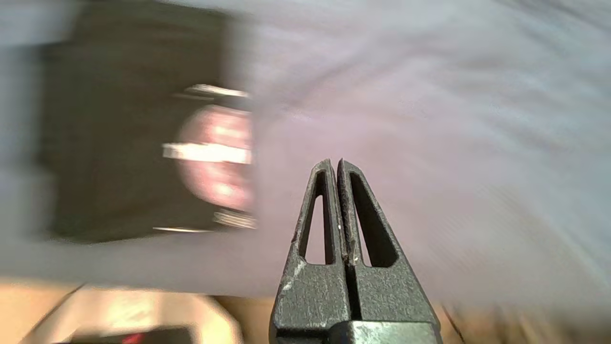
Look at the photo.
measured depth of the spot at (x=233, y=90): 44.0 cm
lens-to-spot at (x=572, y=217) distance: 42.2 cm
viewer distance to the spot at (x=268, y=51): 45.9 cm
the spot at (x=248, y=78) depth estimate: 44.7 cm
